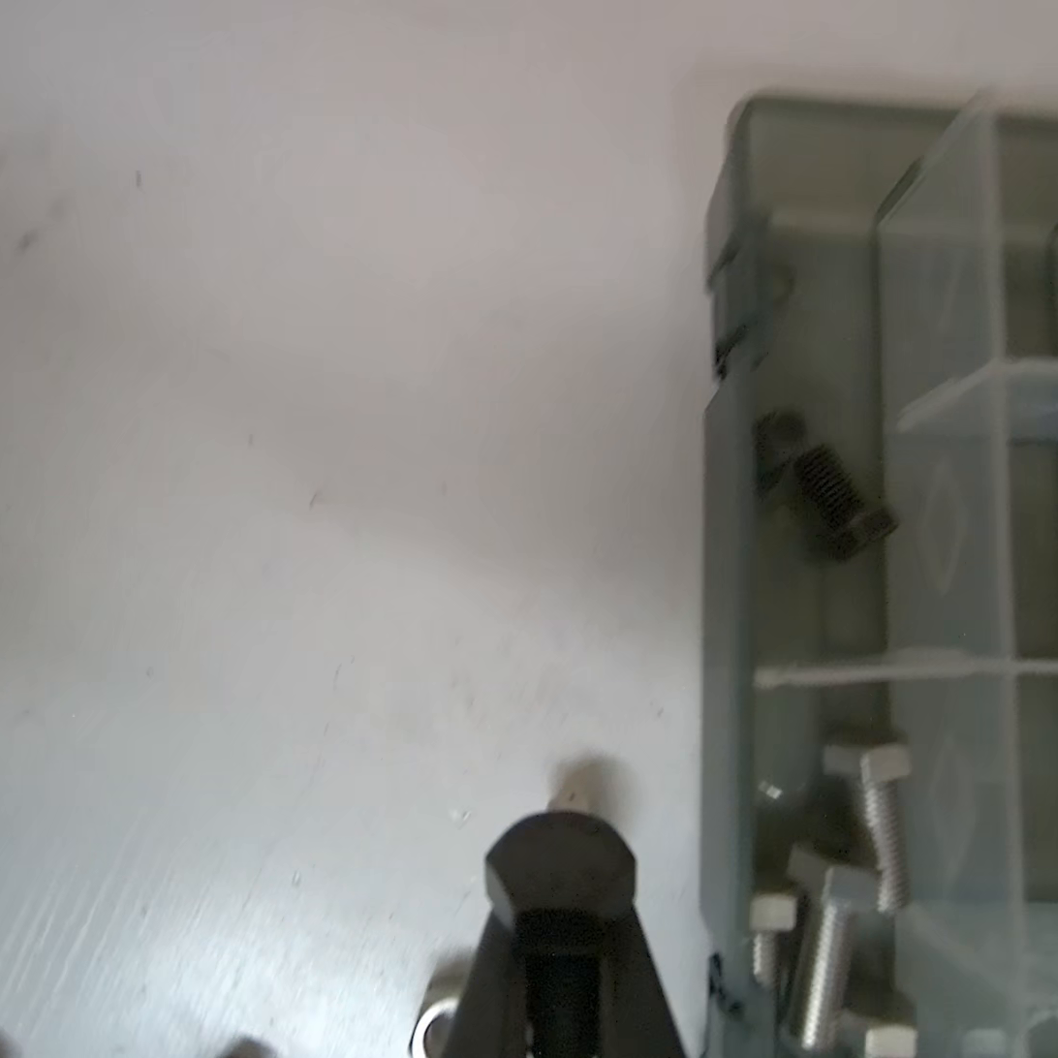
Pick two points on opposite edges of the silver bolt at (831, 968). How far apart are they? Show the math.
Actual size ≈ 5.2 cm
Edge pixels: (831, 1047), (832, 860)
Apparent size = √((832 − 831)² + (1047 − 860)²) = 187 px
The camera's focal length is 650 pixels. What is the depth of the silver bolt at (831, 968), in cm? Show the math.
Distance = focal length × actual size ÷ apparent size = 650 × 5.2 ÷ 187 = 18.1 cm
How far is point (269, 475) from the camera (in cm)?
21.5
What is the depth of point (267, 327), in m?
0.22
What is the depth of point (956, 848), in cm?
17.6
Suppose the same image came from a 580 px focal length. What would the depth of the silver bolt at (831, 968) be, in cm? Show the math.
Distance = focal length × actual size ÷ apparent size = 580 × 5.2 ÷ 187 = 16.1 cm
